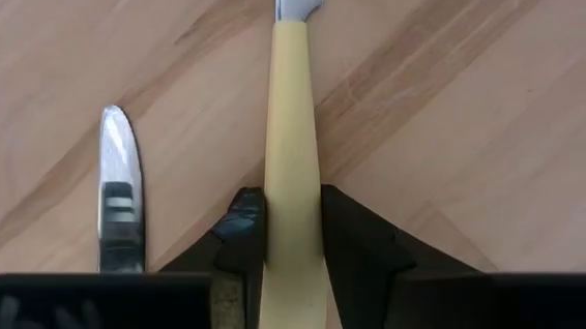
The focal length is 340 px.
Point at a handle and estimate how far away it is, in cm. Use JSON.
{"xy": [294, 286], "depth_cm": 9.3}
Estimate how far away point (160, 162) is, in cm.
10.3
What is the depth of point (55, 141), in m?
0.105
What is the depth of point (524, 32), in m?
0.094
